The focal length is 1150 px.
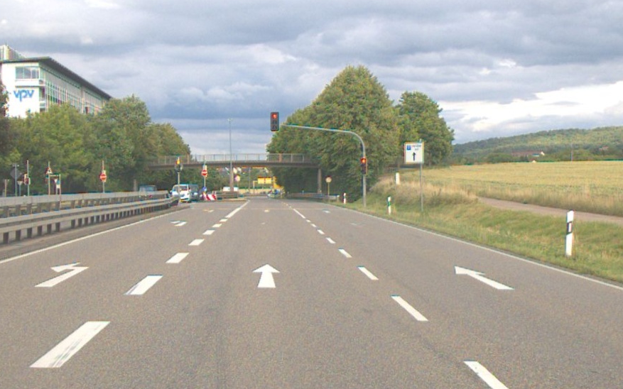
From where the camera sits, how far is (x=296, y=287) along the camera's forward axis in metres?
17.1

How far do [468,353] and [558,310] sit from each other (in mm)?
4014

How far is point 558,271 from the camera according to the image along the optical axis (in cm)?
2053

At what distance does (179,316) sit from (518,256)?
13282 mm

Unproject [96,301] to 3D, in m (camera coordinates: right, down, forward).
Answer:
(-2.77, 1.31, 14.72)

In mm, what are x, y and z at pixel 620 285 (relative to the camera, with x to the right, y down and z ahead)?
(4790, 1347, 17913)

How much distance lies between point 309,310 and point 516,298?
3306mm

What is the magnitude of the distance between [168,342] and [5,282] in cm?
762

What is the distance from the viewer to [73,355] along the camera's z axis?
10109mm

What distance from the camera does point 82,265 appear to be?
20956 millimetres

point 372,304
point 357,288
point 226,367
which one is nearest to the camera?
point 226,367

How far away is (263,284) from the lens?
17365mm

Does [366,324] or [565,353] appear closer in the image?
[565,353]

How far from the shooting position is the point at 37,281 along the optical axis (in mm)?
17772

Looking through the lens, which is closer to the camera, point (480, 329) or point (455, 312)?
point (480, 329)

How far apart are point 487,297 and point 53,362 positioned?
25.0 ft

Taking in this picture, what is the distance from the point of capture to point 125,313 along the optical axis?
1350cm

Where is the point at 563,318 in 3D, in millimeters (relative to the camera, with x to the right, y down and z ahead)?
(2906, 1365, 13292)

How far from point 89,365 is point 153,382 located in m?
1.08

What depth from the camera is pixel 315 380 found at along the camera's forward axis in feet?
29.3

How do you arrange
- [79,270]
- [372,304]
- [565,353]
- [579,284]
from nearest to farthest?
1. [565,353]
2. [372,304]
3. [579,284]
4. [79,270]

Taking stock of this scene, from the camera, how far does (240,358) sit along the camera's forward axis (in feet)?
32.6

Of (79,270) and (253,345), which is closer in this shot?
(253,345)
